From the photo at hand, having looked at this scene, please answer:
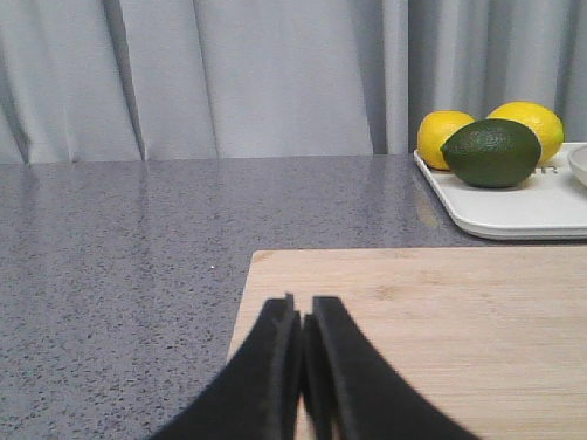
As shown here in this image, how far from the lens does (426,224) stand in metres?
0.466

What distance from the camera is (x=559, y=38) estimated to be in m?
0.671

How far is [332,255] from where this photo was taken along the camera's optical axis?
14.63 inches

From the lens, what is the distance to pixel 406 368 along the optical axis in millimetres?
257

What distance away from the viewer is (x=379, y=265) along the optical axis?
1.169ft

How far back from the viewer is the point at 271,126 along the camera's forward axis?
684mm

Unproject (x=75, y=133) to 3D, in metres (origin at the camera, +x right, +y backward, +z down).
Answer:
(-0.255, -0.676, -0.101)

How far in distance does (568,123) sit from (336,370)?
734 mm

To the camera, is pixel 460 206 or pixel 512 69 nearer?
pixel 460 206

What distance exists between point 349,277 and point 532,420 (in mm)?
139

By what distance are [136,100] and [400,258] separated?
0.422 meters

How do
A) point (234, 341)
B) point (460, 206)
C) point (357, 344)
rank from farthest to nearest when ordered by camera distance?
point (460, 206)
point (234, 341)
point (357, 344)

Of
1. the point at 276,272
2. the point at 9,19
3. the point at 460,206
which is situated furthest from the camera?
the point at 9,19

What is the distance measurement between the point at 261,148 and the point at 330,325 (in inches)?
23.52

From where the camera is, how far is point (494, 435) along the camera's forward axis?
21.6 cm

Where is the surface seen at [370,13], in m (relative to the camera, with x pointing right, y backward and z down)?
(0.088, -0.649, -0.236)

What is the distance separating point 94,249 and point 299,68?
1.098 feet

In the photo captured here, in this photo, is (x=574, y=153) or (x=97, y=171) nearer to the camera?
(x=574, y=153)

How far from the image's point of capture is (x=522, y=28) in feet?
2.202

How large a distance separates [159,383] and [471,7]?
583mm

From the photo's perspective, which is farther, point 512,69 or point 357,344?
point 512,69

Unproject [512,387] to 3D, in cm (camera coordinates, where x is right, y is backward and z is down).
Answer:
(9.1, -24.2, 7.0)

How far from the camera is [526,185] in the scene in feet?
1.795
